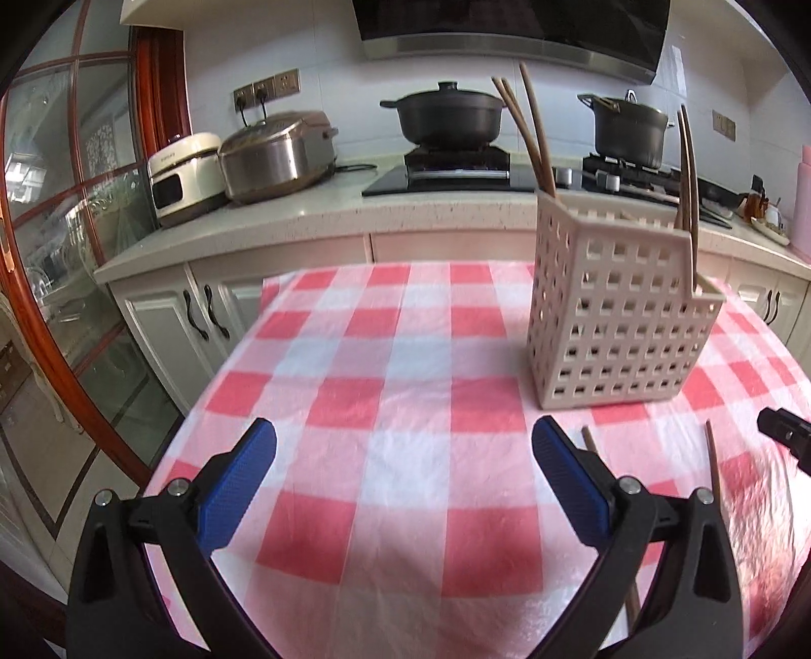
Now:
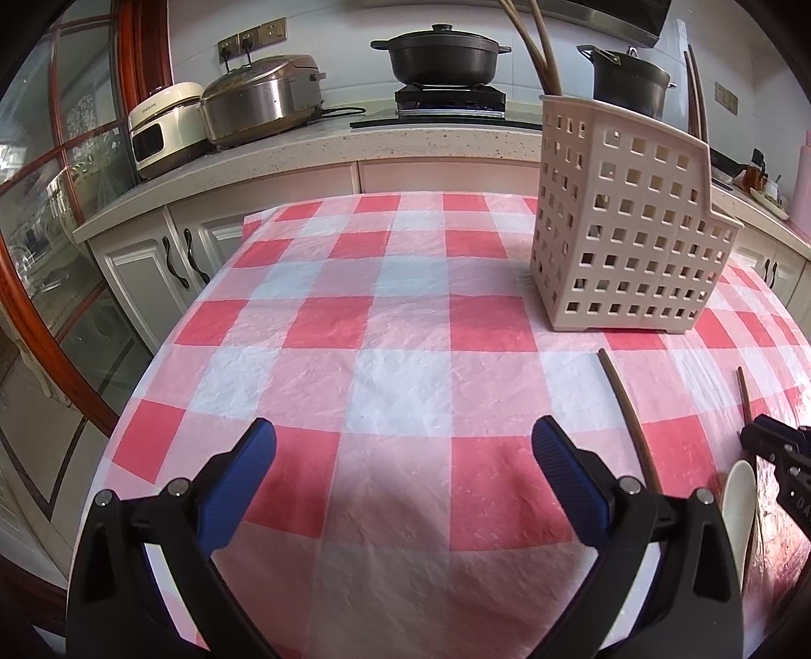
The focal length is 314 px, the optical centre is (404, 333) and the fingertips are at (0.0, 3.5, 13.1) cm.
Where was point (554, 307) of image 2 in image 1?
[543, 391]
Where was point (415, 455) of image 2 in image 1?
[417, 524]
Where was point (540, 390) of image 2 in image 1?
[526, 467]
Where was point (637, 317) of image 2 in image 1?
[621, 394]
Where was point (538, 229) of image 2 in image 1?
[533, 316]
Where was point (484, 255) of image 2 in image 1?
[485, 334]
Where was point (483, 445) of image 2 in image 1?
[473, 515]
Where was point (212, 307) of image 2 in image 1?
[238, 378]
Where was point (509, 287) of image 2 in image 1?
[505, 368]
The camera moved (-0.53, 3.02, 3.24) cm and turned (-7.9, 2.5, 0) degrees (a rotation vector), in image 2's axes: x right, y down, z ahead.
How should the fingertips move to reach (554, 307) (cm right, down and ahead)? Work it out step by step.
Match in image 1: (543, 391)
Lens distortion: too large to triangulate
Depth by eye ≈ 18.9 cm
Right of the camera ≈ 9.8 cm
Down from the camera ≈ -1.7 cm
From the fingertips = (right, down, depth) − fingertips = (9.8, -1.7, 18.9) − (0.0, 3.5, 13.1) = (9.8, -5.2, 5.8) cm
Between the fingers? no
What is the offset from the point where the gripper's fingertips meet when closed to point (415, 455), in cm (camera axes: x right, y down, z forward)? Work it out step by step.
Match in image 1: (417, 524)
Lens distortion: too large to triangulate
Depth by eye ≈ 14.5 cm
Right of the camera ≈ 0.5 cm
Down from the camera ≈ 6.0 cm
From the fingertips = (right, down, depth) − fingertips = (0.5, 6.0, 14.5) − (0.0, 3.5, 13.1) = (0.5, 2.5, 1.4) cm
Between the fingers? no
